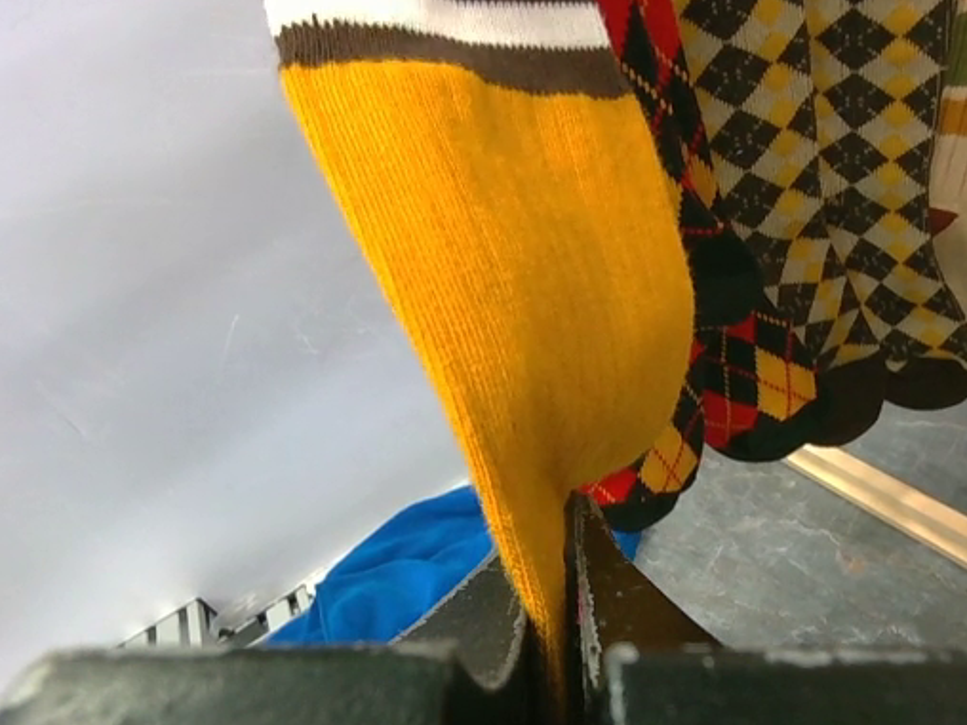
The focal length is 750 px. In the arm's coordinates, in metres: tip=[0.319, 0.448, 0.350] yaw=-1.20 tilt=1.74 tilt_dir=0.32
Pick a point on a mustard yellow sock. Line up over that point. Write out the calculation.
Mustard yellow sock: at (474, 128)
Where the gripper would land: below the picture
Error right in the picture ≈ 0.012 m
Error up in the picture ≈ -0.005 m (measured parallel to the ground, though from here the point appears above the landing spot)
Picture right, in the arm's axes = (cos(yaw), sin(yaw)) = (cos(-1.20), sin(-1.20)) = (0.362, -0.932)
Picture up, in the arm's axes = (-sin(yaw), cos(yaw)) = (0.932, 0.362)
Move = error right × picture right + error up × picture up = 0.012 × (0.362, -0.932) + (-0.005) × (0.932, 0.362) = (0.000, -0.013) m
Target = tip + move = (0.319, 0.448) + (0.000, -0.013) = (0.319, 0.435) m
Length of the move = √(0.000² + (-0.013)²) = 0.013 m
Lined up to begin with (within 0.02 m)? 0.013 < 0.02, so yes
